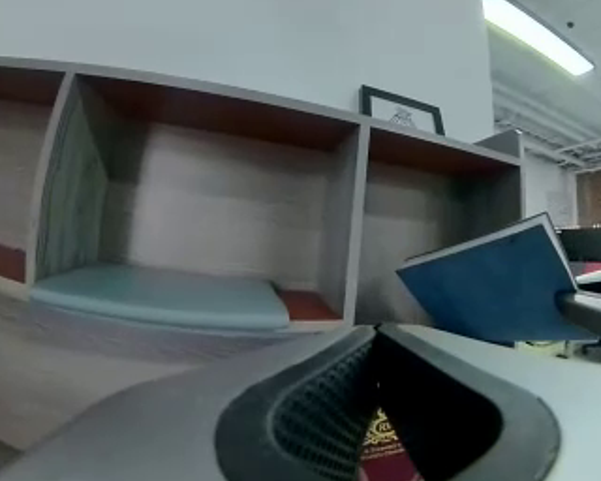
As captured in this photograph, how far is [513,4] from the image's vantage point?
2.909 feet

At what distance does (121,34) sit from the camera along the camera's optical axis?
13.24 inches

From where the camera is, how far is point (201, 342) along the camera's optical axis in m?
0.386

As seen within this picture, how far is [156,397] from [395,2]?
0.625 meters

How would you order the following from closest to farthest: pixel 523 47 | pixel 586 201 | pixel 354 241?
1. pixel 354 241
2. pixel 523 47
3. pixel 586 201

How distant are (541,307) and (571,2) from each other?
7.795 ft

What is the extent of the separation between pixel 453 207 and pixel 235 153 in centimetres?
36.3

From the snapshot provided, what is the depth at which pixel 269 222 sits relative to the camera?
1.289 feet

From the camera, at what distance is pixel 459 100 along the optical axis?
17.07 inches

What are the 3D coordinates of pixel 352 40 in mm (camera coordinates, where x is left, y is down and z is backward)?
(-73, -331, -393)

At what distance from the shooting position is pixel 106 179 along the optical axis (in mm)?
349

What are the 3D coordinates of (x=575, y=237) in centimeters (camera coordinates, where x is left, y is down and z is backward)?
(-216.9, 8.6, -163.8)

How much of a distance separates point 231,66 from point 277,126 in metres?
0.147

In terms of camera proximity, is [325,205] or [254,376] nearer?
[254,376]

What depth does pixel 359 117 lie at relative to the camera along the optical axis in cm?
27.1

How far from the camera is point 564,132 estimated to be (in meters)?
2.477

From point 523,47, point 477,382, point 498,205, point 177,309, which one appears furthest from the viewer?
point 523,47

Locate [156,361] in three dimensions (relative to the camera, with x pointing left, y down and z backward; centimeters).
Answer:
(19.5, 16.5, -37.8)

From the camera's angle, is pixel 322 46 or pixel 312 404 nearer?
pixel 312 404

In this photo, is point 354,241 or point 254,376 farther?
point 354,241

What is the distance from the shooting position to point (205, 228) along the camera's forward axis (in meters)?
0.381

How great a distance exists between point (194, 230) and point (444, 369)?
0.357m

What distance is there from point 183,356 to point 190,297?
16.4cm
